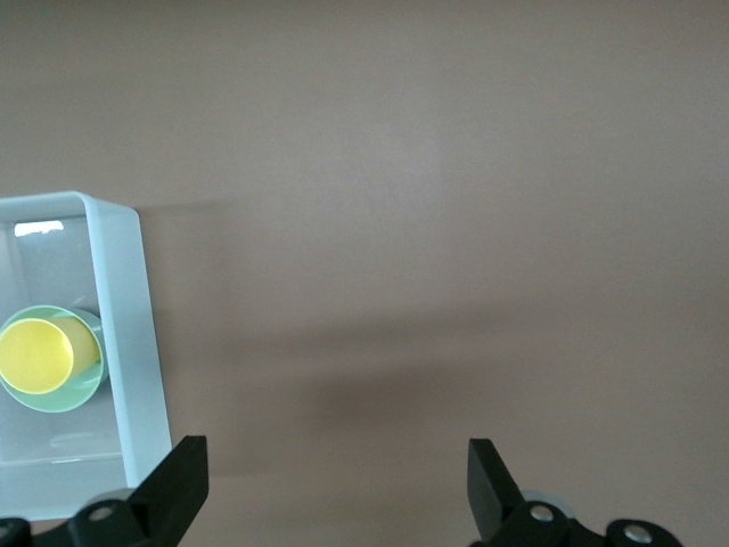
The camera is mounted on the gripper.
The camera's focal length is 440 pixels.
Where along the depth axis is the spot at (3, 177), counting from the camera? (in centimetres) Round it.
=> 50 centimetres
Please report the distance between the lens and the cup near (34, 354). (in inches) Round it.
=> 17 inches
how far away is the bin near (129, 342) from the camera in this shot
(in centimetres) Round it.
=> 46 centimetres
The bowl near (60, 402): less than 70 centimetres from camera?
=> yes
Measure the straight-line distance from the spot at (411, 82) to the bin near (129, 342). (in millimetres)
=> 409 millimetres
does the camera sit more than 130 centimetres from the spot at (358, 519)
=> no
